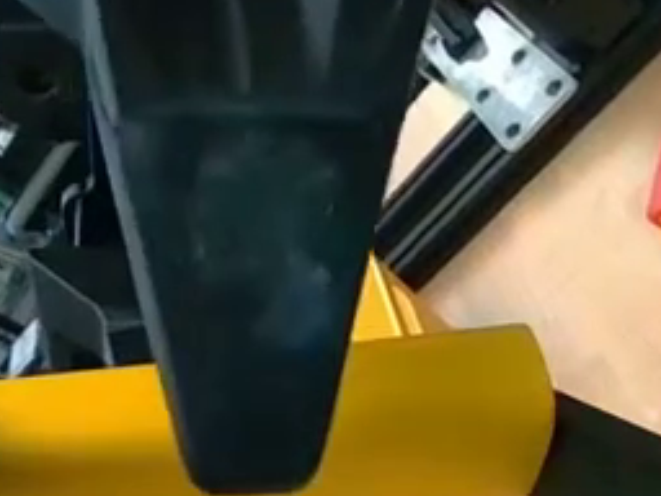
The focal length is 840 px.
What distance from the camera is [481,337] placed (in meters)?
0.113

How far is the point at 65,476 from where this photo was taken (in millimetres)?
101

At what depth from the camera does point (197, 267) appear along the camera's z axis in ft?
0.246

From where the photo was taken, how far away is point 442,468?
0.107 meters

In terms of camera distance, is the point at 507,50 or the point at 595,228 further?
the point at 507,50

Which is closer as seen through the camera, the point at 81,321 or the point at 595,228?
the point at 81,321

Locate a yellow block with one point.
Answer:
(427, 432)

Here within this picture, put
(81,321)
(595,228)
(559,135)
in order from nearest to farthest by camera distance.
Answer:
1. (81,321)
2. (595,228)
3. (559,135)

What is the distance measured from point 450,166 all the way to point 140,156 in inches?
19.25

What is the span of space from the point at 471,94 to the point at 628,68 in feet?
0.320

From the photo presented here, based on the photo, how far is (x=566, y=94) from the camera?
0.484m

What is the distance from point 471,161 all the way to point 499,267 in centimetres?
8.3

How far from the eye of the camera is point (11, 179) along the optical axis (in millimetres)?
1118

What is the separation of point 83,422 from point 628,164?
0.395 metres

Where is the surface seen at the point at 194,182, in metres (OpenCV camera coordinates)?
(-0.012, -0.006, 0.072)

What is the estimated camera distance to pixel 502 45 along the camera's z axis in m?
0.547

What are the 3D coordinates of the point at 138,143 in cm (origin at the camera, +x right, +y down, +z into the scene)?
(-1.6, -0.9, 6.8)

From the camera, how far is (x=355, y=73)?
0.070 meters
